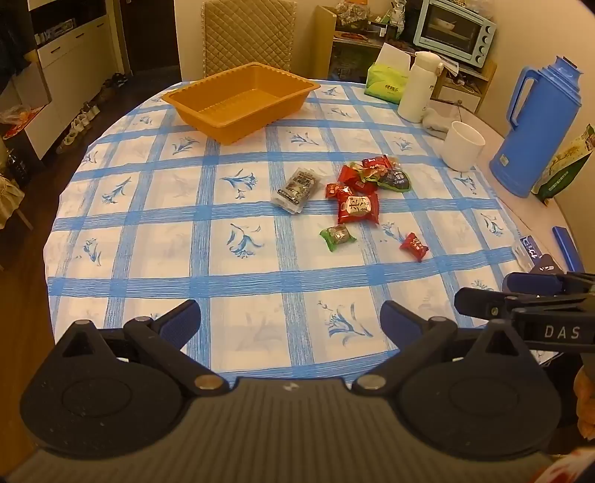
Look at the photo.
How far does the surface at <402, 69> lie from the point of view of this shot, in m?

0.599 m

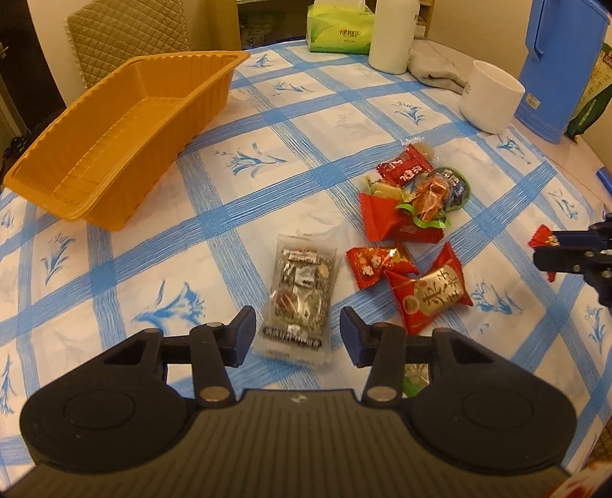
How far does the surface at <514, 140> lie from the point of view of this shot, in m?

0.315 m

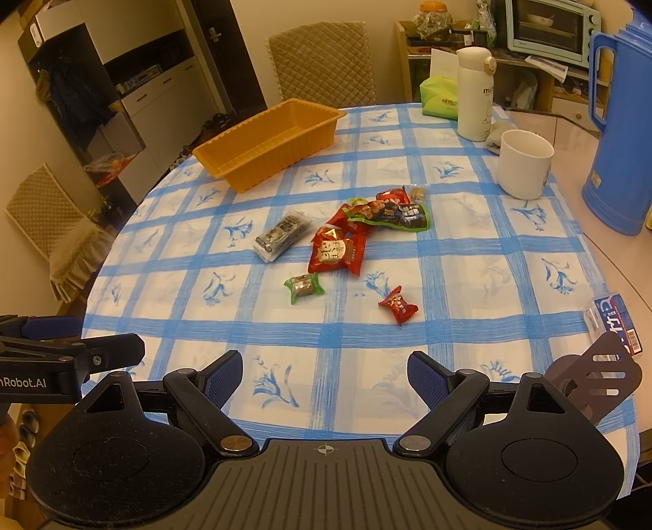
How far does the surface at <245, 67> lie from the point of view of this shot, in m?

2.540 m

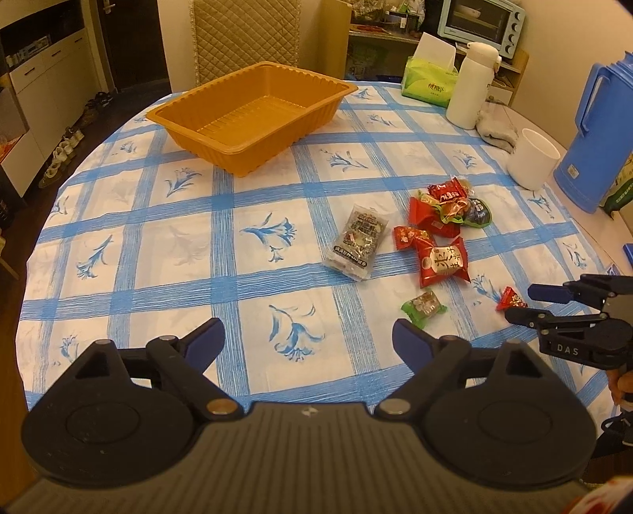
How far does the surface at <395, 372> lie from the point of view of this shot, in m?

0.232 m

